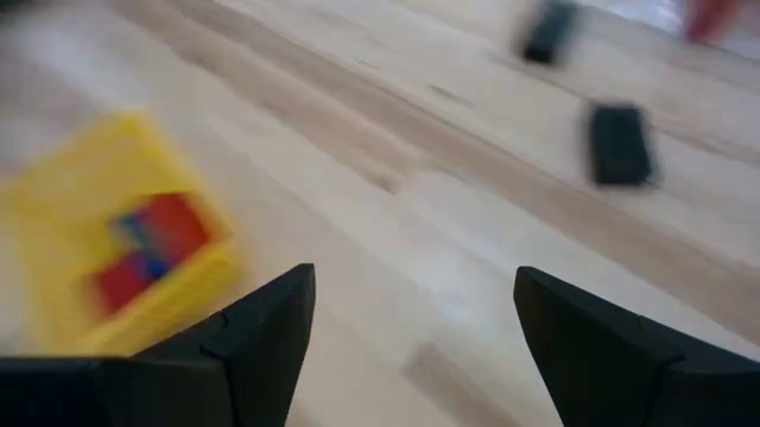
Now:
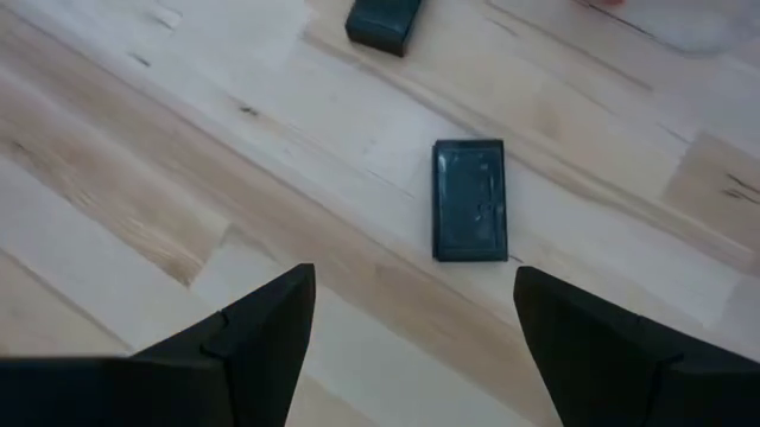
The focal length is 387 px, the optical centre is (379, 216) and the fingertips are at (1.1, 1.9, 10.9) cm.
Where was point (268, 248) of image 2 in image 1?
[458, 173]
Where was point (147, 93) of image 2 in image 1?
[373, 82]
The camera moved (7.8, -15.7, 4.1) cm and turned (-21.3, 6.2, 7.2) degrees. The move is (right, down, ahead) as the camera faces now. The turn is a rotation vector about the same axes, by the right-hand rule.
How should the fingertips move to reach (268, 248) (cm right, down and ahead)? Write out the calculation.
Match in image 1: (458, 173)
Lens distortion: small
With the camera's turn undone = (458, 173) rotated by (21.3, -6.2, -7.2) degrees = (405, 7)
Disparity in y = 7 - 248 = -241 px
Pixels from centre = 7 - 216 = -209 px
Depth = (focal length × move down - pixels from centre × move ahead) / disparity = (387 × (-15.7) - (-209) × 4.1) / (-241) = (-6075.9 - (-856.9)) / (-241) = -5219 / (-241) = 21.7 cm
Right of the camera = (x - centre x) × depth / focal length = (268 - 379) × 21.7 / 387 = -6.2 cm
Down from the camera = (y - centre y) × depth / focal length = (248 - 216) × 21.7 / 387 = 1.8 cm
From the fingertips = (right, down, depth) - fingertips = (-6.2, 1.8, 21.7) - (1.1, 1.9, 10.9) = (-7.3, -0.1, 10.8) cm
Between the fingers? no
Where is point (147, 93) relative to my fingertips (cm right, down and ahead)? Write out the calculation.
Match in image 1: (373, 82)
Lens distortion: small
With the camera's turn undone = (373, 82) rotated by (21.3, -6.2, -7.2) degrees = (292, -110)
Disparity in y = -110 - 93 = -203 px
Pixels from centre = -110 - 216 = -326 px
Depth = (focal length × move down - pixels from centre × move ahead) / disparity = (387 × (-15.7) - (-326) × 4.1) / (-203) = (-6075.9 - (-1336.6)) / (-203) = -4739.3 / (-203) = 23.3 cm
Right of the camera ≈ -14.1 cm
Down from the camera ≈ -7.5 cm
From the fingertips = (right, down, depth) - fingertips = (-14.1, -7.5, 23.3) - (1.1, 1.9, 10.9) = (-15.2, -9.4, 12.4) cm
Between the fingers? no
